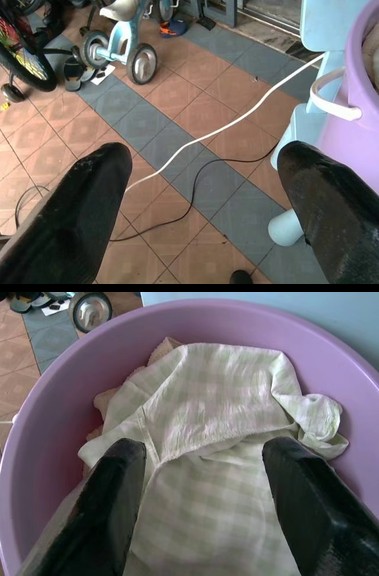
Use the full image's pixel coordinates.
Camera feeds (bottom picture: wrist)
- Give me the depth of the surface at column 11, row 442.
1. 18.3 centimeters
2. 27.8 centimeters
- 1. 18.3 centimeters
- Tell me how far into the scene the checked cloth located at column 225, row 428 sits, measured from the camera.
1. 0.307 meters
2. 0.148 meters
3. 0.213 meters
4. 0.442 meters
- 3. 0.213 meters
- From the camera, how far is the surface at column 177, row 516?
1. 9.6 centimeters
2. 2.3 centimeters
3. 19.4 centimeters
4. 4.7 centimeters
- 3. 19.4 centimeters
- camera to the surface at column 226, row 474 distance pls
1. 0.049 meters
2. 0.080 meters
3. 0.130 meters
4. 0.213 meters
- 4. 0.213 meters
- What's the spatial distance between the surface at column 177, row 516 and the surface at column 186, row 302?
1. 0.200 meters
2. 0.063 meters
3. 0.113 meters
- 1. 0.200 meters
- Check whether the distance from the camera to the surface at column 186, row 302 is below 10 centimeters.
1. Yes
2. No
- 2. No
